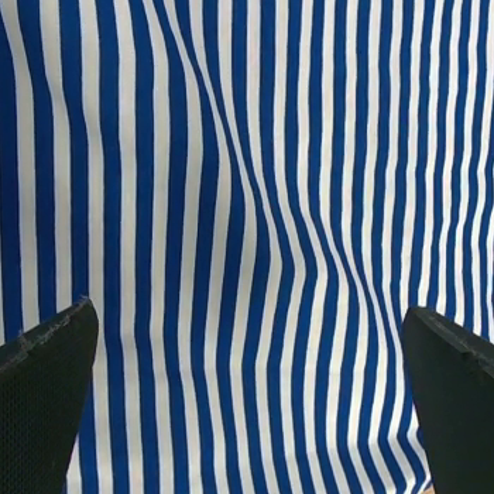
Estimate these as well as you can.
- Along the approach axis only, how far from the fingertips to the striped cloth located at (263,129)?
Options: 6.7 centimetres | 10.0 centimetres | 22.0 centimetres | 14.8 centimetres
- 6.7 centimetres
